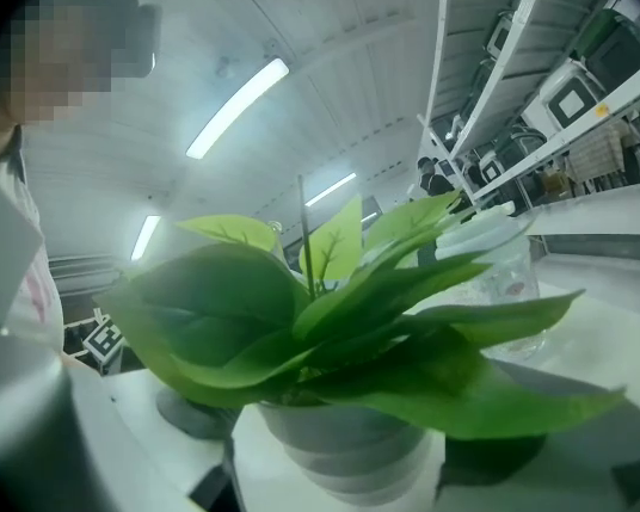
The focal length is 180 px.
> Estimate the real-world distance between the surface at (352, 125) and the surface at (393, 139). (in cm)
119.7 centimetres
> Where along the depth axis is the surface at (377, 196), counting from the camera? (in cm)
471.7 centimetres
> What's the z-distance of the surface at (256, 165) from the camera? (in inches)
98.8 inches
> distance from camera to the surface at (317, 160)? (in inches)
118.8 inches
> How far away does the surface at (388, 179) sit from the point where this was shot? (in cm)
457.4 centimetres
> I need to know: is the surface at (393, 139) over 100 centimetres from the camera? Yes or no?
yes
